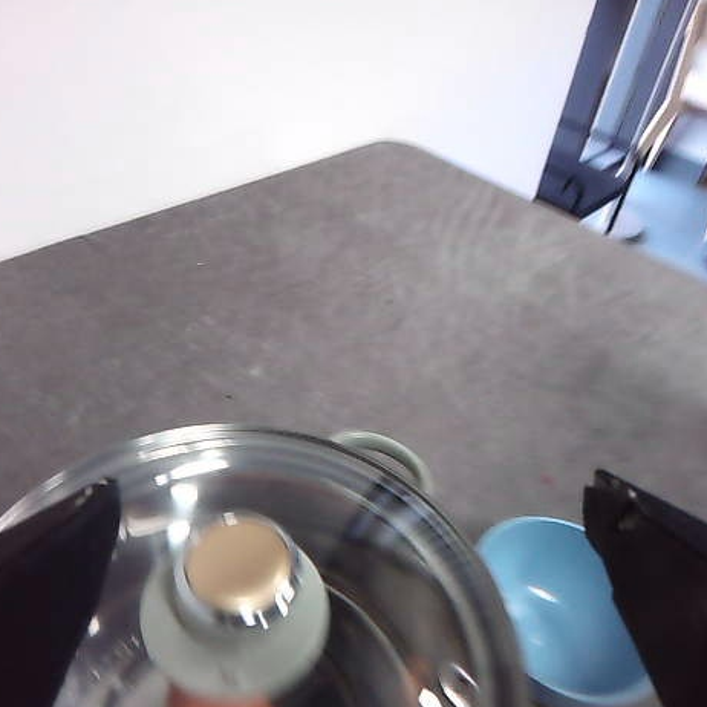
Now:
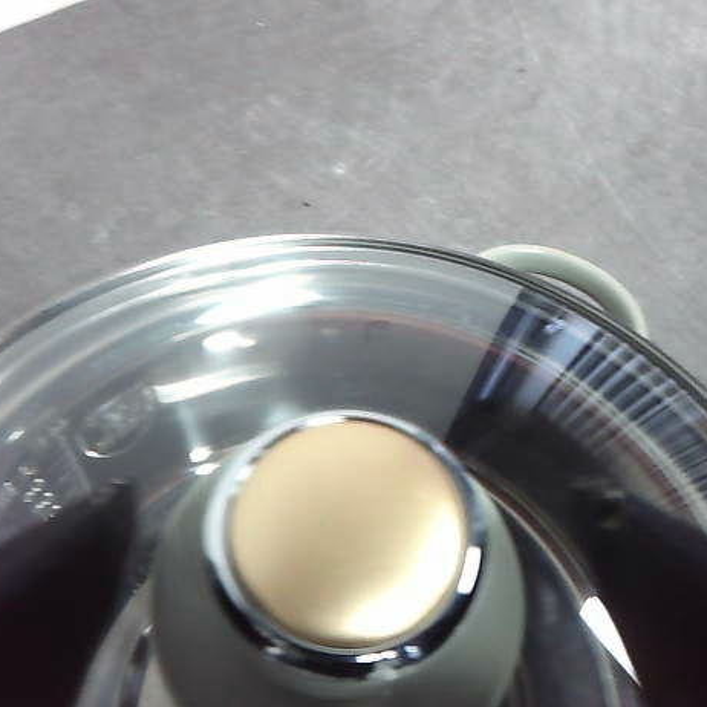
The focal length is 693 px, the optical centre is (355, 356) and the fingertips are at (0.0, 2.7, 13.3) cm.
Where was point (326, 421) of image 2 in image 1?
[237, 523]
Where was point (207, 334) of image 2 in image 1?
[160, 487]
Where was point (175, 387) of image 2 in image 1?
[141, 526]
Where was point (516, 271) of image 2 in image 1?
[351, 448]
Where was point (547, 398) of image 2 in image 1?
[365, 525]
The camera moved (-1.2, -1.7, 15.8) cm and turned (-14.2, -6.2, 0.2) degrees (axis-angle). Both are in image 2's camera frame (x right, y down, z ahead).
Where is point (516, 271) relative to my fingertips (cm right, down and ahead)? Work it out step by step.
Same point in image 1: (351, 448)
Lens distortion: small
Corrected for the turn = (351, 448) rotated by (14.2, 6.2, -0.2) degrees = (427, 275)
Disparity in x = 427 - 516 = -89 px
Pixels from centre = 427 - 355 = 72 px
Depth = (focal length × move right - pixels from centre × move ahead) / disparity = (693 × (-1.2) - 72 × 15.8) / (-89) = (-831.6 - 1137.6) / (-89) = -1969.2 / (-89) = 22.1 cm
Right of the camera = (x - centre x) × depth / focal length = (516 - 355) × 22.1 / 693 = 5.1 cm
Down from the camera = (y - centre y) × depth / focal length = (271 - 356) × 22.1 / 693 = -2.7 cm
Offset = (right, down, depth) - fingertips = (5.1, -2.7, 22.1) - (0.0, 2.7, 13.3) = (5.1, -5.4, 8.8) cm
Between the fingers? no
